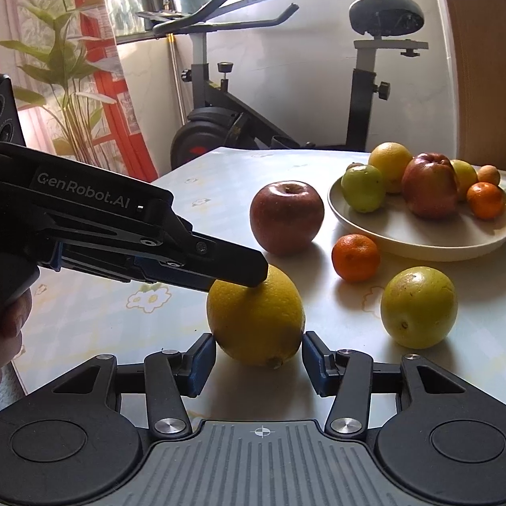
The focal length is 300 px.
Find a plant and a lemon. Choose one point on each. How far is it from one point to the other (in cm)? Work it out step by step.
Plant: pixel (68, 88), depth ≈ 59.2 cm
Lemon: pixel (256, 320), depth ≈ 12.4 cm
Offset in the image plane ≈ 75.1 cm
Depth offset = 59.2 - 12.4 = 46.8 cm
Total distance = √(offset in the image plane² + depth offset²) = √(75.1² + 46.8²) = 88.5 cm
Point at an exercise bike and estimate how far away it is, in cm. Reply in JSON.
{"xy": [249, 116], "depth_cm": 93.2}
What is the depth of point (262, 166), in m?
0.486
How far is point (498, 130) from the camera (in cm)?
33.0
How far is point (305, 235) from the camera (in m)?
0.239
